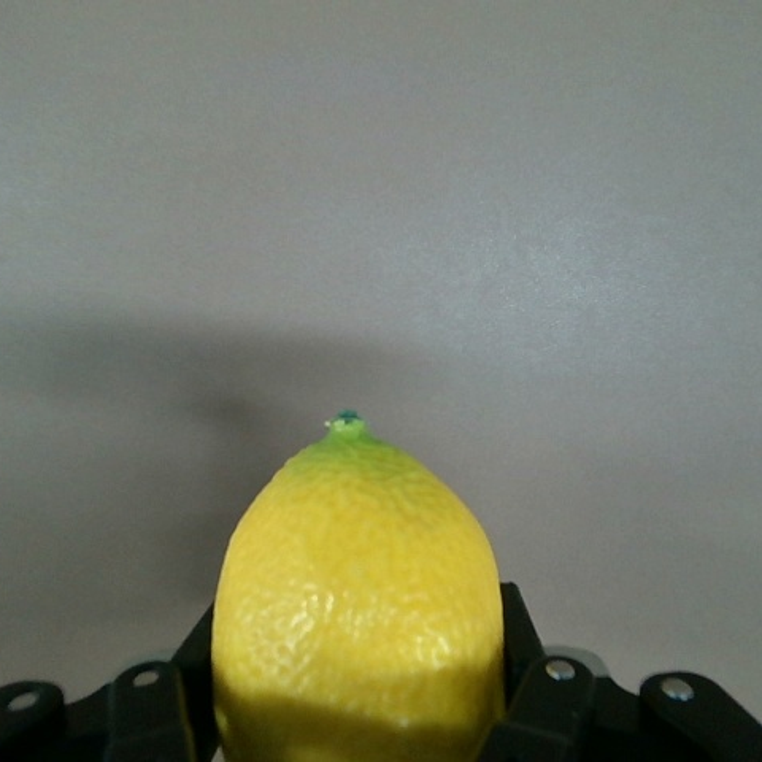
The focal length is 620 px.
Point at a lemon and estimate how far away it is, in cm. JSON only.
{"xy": [356, 638], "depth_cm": 10.9}
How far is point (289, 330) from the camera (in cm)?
26.0
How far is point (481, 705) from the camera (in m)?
0.116
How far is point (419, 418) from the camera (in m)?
0.266
